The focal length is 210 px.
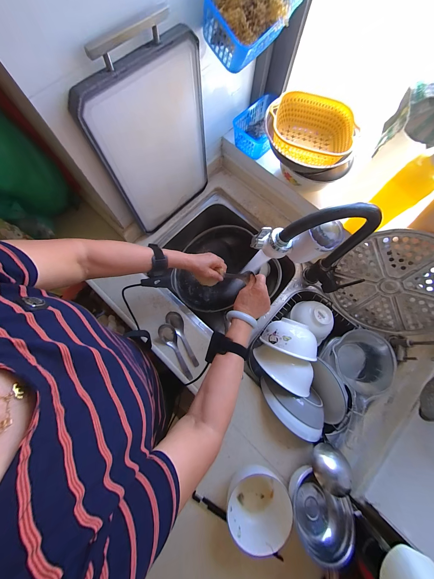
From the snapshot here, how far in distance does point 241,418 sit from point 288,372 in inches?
6.78

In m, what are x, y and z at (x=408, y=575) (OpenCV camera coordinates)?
(0.249, 0.371, 0.278)

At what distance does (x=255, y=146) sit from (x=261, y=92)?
14.2 centimetres

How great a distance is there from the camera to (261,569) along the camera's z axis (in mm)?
541

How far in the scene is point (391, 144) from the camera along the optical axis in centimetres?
45.9

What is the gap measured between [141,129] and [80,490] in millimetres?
545

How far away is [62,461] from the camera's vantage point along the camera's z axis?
182 mm

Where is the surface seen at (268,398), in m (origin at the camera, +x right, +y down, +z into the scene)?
(0.131, 0.275, 0.540)

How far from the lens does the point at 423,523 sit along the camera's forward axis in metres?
0.376

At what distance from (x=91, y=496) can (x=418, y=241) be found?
686 millimetres

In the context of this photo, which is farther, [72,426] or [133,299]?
[133,299]

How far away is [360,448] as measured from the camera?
0.536 meters

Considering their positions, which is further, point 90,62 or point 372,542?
point 372,542

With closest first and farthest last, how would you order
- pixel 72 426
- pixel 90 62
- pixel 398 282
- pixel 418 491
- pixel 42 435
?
1. pixel 42 435
2. pixel 72 426
3. pixel 90 62
4. pixel 418 491
5. pixel 398 282

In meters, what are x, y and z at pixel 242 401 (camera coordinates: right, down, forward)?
(0.067, 0.295, 0.562)

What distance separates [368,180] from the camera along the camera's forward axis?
20.63 inches

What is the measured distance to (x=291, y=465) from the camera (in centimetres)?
51.5

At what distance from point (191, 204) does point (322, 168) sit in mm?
394

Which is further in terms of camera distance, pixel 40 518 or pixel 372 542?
pixel 372 542

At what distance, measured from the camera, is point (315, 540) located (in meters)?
0.418

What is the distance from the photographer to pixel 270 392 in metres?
0.555

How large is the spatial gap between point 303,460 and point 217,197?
795 mm

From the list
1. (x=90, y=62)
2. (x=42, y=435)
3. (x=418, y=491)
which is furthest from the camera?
(x=418, y=491)
